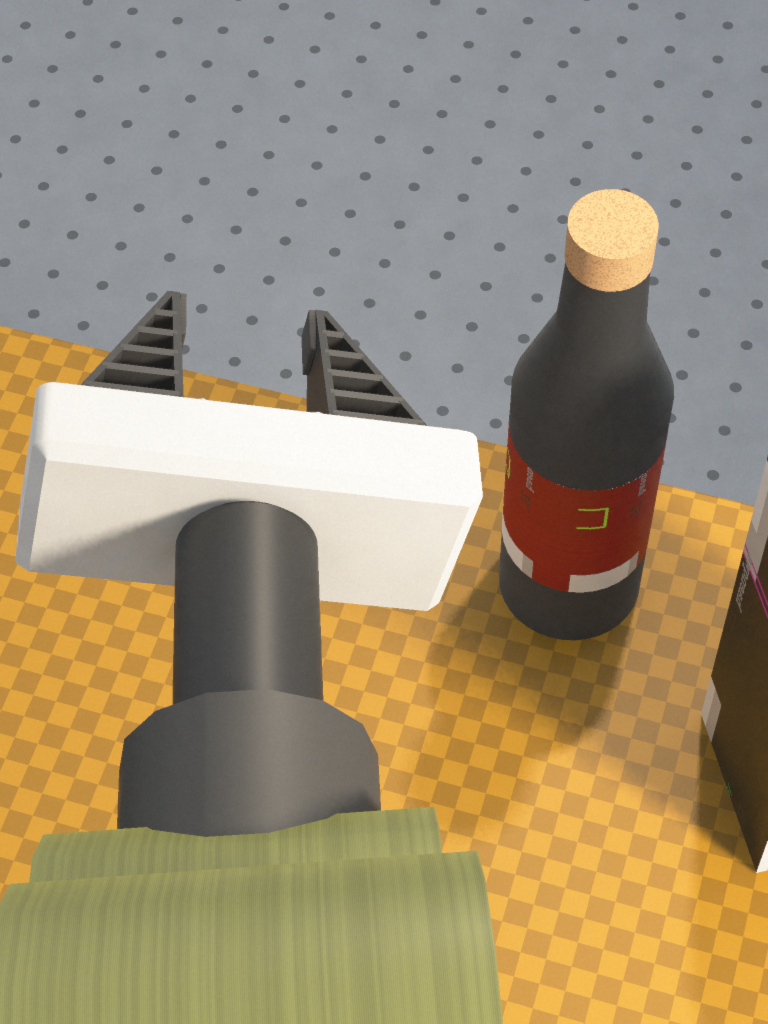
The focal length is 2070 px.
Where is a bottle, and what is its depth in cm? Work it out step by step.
Location: (587, 432)
Edge pixels: (510, 400), (668, 428)
Apparent size = √((668 - 510)² + (428 - 400)²) = 160 px
Real size ≈ 5.8 cm
Depth = focal length × real size / apparent size = 2070 × 5.8 / 160 = 75.0 cm
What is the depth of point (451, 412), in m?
2.041
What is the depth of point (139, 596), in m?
0.877
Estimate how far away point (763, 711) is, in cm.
75.0
